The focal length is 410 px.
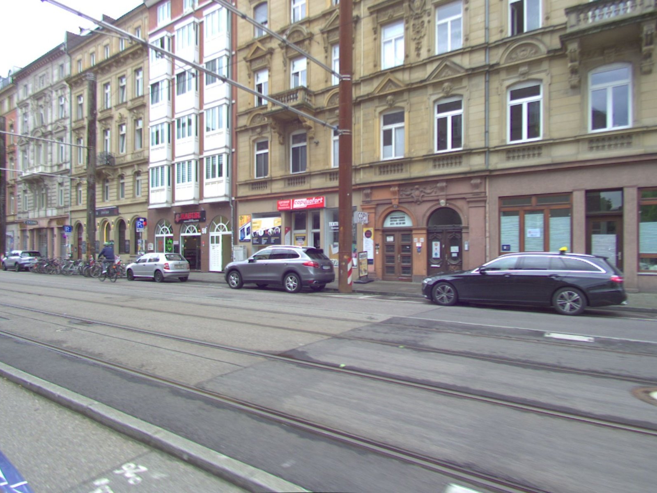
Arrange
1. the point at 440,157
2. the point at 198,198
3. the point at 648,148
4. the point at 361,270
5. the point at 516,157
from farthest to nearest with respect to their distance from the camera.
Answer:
the point at 198,198, the point at 361,270, the point at 440,157, the point at 516,157, the point at 648,148

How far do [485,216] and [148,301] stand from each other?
12.3m

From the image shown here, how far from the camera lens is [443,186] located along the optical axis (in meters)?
16.6

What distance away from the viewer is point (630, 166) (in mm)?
13561

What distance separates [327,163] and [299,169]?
2888mm

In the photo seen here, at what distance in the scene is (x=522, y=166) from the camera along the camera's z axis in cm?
1520

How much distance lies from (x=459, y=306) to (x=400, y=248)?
6688mm

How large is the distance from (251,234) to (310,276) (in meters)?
9.05

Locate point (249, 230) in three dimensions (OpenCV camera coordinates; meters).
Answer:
(-4.45, -0.86, 22.76)

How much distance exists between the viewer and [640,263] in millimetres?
13406

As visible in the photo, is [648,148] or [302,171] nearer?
[648,148]

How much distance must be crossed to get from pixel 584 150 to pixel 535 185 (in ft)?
5.79

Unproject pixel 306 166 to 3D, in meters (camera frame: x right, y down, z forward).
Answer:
(-1.10, -3.93, 20.60)

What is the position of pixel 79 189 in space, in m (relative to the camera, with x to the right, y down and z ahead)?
(-21.44, -4.79, 34.30)

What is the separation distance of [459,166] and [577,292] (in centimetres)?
774

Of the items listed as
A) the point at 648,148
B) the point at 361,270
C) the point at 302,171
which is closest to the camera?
the point at 648,148

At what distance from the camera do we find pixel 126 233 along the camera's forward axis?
29624mm

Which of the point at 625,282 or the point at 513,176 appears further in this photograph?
the point at 513,176

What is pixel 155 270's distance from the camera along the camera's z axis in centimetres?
1970

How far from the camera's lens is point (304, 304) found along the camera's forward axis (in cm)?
1150

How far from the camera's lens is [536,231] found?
15.1 meters

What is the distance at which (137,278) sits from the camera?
811 inches

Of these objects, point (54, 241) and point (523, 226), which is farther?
point (54, 241)
